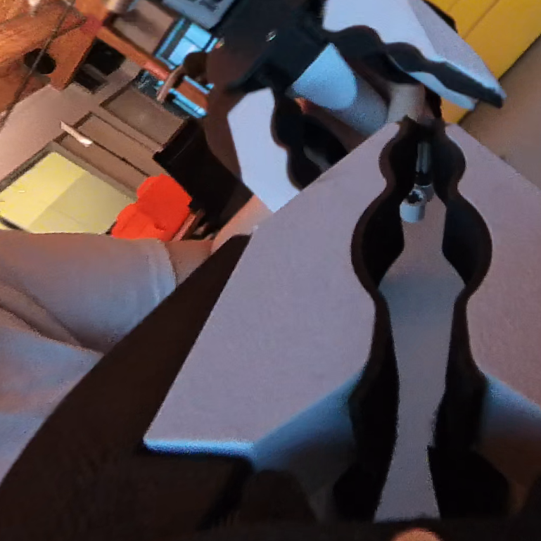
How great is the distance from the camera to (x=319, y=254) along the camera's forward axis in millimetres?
93

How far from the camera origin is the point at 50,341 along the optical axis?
0.451 meters

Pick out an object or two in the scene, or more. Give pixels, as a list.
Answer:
- axle (425,157)

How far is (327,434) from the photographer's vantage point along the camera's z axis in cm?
7.4

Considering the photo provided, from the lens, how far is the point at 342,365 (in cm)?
7.6

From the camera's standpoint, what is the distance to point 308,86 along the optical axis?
24.7 centimetres

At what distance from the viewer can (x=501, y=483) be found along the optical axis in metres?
0.213

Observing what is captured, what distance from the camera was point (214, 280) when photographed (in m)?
0.093
